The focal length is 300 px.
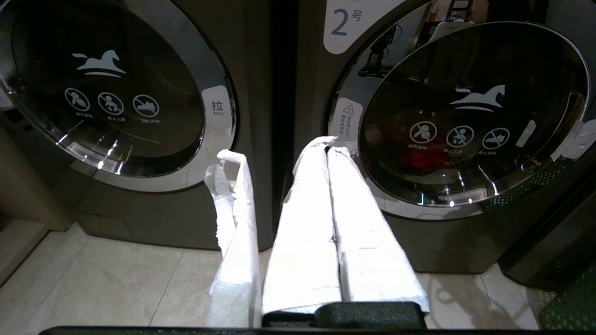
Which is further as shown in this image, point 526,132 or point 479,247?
point 479,247

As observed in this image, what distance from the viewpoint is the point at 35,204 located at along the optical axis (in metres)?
0.998

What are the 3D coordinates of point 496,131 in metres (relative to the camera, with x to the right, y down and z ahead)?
(0.415, -0.077, 0.613)

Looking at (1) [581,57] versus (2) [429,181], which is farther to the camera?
(2) [429,181]

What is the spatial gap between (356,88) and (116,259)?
981 mm

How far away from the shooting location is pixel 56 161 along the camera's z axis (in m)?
0.812

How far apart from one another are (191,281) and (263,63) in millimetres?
746

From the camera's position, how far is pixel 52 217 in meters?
1.045

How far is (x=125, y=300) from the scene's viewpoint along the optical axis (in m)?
0.947

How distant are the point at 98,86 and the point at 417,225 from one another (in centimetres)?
83.9

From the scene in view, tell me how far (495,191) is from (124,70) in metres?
0.865

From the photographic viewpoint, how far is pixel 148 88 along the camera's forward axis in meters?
0.640

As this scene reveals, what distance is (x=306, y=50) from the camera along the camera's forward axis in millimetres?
552

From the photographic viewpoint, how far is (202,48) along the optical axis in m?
0.563

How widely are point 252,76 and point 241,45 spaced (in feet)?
0.210

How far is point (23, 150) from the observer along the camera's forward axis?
820mm

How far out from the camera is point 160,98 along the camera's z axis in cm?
65.4

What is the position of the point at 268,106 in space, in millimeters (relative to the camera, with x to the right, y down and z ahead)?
(-53, -138, 663)

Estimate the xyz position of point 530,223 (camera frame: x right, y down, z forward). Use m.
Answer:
(0.632, 0.142, 0.796)

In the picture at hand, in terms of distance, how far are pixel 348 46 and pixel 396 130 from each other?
0.693 ft

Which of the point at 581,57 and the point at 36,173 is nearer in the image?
the point at 581,57

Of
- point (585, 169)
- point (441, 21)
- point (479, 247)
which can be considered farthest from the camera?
point (479, 247)

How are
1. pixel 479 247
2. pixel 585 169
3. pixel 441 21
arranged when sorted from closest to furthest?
pixel 441 21 → pixel 585 169 → pixel 479 247
